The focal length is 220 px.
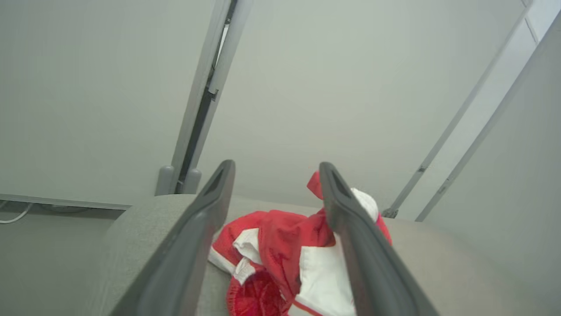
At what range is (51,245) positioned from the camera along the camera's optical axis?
0.54 metres

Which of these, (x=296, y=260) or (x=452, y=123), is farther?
(x=452, y=123)

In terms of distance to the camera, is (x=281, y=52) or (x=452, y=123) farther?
(x=452, y=123)

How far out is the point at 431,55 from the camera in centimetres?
80.0

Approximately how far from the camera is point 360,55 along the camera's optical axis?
691mm

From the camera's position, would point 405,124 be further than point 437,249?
Yes

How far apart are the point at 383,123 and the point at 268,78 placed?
1.787 ft

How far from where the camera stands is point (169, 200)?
1.271 feet

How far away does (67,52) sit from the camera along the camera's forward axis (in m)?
0.43

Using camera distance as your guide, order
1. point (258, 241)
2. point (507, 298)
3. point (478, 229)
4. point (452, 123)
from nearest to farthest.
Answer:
point (258, 241)
point (507, 298)
point (478, 229)
point (452, 123)

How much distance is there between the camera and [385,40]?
69.6 cm

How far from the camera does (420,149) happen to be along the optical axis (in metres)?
1.08

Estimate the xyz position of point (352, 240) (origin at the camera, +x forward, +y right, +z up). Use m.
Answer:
(0.068, 0.024, -0.027)

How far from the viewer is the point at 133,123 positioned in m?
0.55

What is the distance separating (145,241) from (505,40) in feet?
4.96

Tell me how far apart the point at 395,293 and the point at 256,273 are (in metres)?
0.21

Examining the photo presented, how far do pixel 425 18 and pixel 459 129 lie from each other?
1.801 feet

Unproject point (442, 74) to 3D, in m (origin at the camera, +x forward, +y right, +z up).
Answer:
(0.873, 0.683, 0.339)

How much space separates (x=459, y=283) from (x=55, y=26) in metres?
1.00

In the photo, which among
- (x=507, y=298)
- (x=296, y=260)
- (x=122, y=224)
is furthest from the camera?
(x=507, y=298)

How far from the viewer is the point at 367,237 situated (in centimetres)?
6.6

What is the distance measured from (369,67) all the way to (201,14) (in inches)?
21.34

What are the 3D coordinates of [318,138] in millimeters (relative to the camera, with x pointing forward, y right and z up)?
(800, 149, 64)
